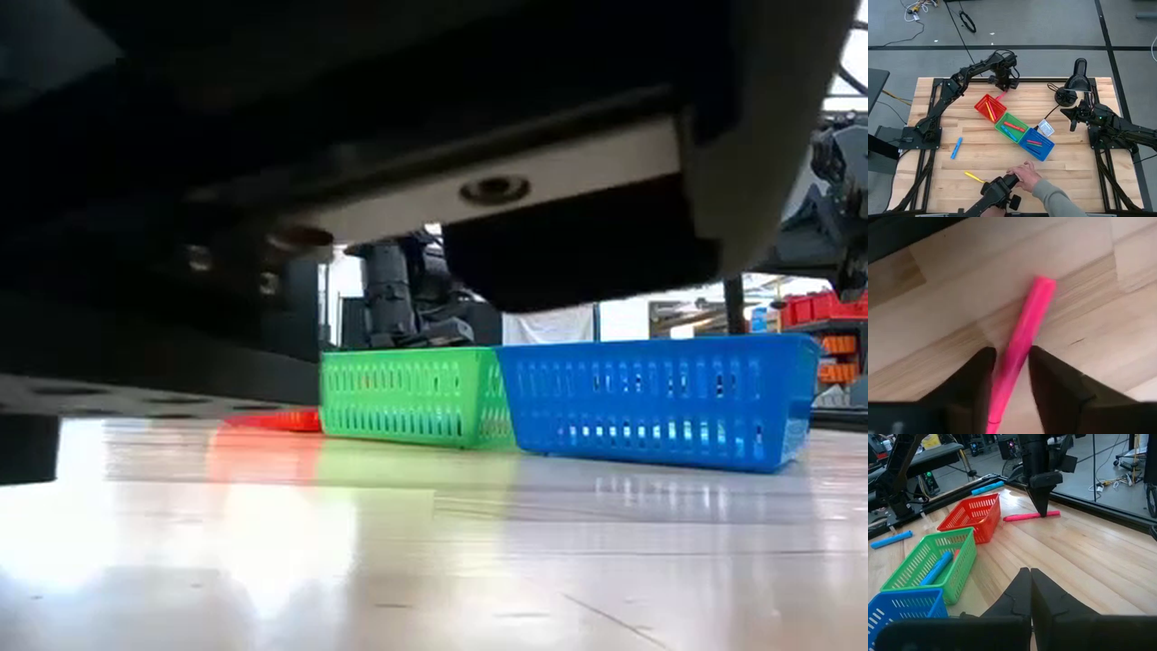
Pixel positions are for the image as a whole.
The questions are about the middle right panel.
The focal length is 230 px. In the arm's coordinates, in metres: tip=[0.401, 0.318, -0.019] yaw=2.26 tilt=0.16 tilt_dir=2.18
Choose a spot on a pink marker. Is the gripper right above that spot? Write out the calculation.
Pink marker: at (1018, 348)
Spot straight below the gripper: (1011, 357)
Offset right in the picture ≈ -0.001 m
Offset up in the picture ≈ 0.014 m
Picture right, in the arm's axes = (cos(yaw), sin(yaw)) = (cos(2.26), sin(2.26)) = (-0.636, 0.772)
Picture up, in the arm's axes = (-sin(yaw), cos(yaw)) = (-0.772, -0.636)
Move = offset right · picture right + offset up · picture up = -0.001 · (-0.636, 0.772) + 0.014 · (-0.772, -0.636) = (-0.010, -0.010) m
Target = tip + move = (0.401, 0.318) + (-0.010, -0.010) = (0.391, 0.308) m
Length of the move = √((-0.010)² + (-0.010)²) = 0.014 m
Lined up (within 0.02 m)? 0.014 < 0.02, so yes
